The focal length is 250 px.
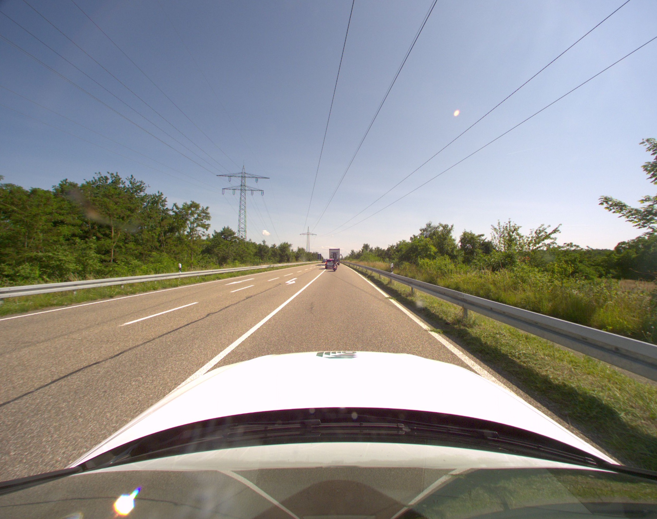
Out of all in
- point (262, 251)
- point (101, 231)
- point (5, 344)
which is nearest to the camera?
point (5, 344)

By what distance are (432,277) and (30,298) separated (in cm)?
1887

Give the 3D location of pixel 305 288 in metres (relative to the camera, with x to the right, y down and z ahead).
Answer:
(-1.42, 1.56, 12.85)

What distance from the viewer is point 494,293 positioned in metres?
9.86

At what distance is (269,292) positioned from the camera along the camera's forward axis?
11321 millimetres

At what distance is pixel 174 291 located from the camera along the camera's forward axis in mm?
12430

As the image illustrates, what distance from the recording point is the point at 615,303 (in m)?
5.75

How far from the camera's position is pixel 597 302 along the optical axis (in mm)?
6010

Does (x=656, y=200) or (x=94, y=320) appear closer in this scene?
(x=94, y=320)

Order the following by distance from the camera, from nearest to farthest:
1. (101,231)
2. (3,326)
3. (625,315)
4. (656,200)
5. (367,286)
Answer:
(625,315) → (3,326) → (656,200) → (367,286) → (101,231)

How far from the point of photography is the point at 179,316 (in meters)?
6.67

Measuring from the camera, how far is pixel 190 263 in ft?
98.1

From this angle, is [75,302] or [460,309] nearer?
[460,309]

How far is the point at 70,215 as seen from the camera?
19.3 meters

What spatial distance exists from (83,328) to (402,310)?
7.80m

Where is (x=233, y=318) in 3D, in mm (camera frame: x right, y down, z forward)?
(-2558, 1541, 6291)

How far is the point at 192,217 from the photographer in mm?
28998

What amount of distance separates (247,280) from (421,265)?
13.5 metres

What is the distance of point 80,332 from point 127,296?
6185 millimetres

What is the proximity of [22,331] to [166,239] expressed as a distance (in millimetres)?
28070

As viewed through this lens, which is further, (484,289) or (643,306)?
(484,289)

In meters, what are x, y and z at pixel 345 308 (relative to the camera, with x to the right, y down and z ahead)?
(0.38, 1.52, 7.54)

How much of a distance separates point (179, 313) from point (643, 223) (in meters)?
14.5
